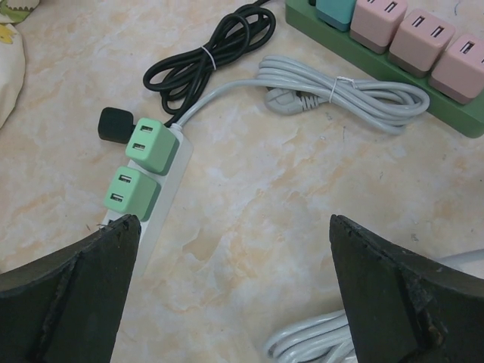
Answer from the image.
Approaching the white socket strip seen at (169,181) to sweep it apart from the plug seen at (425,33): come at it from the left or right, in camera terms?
right
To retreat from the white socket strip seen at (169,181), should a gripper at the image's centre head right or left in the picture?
right
